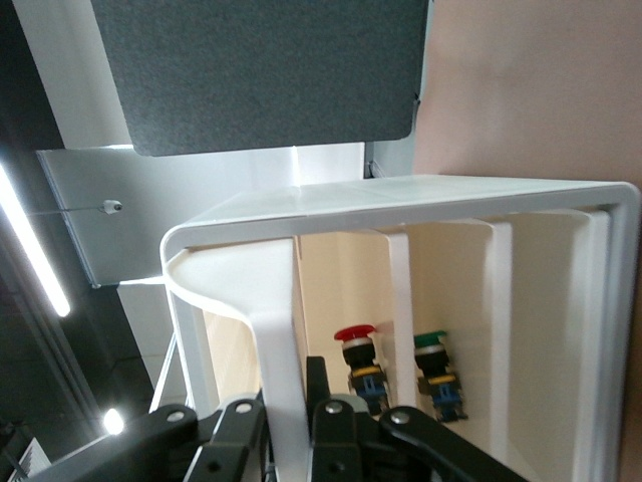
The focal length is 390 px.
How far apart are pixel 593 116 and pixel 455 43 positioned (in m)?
0.265

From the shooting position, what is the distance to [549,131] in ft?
1.069

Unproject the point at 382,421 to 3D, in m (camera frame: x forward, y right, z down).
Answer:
(0.114, 0.017, 0.052)

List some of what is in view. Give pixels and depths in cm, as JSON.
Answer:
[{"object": "green-capped button", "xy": [433, 362], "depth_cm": 34.6}, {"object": "red-capped button", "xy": [358, 351], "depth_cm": 34.0}]

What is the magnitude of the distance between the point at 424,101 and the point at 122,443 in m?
0.609

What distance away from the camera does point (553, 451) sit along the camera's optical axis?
31.3cm

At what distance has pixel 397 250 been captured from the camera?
0.234 metres

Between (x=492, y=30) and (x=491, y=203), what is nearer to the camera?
(x=491, y=203)

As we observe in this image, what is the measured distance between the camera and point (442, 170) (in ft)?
1.826

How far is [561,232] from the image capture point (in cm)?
27.5

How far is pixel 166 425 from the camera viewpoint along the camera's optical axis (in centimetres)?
10.8

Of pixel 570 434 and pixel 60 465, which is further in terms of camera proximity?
pixel 570 434

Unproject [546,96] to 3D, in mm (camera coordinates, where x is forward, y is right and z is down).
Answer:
(325, 187, -125)

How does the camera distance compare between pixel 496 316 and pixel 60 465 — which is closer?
pixel 60 465

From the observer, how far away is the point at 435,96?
0.558 meters

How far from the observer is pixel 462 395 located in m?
0.334

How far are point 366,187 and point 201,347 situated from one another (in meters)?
0.227

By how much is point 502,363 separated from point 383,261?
0.107m
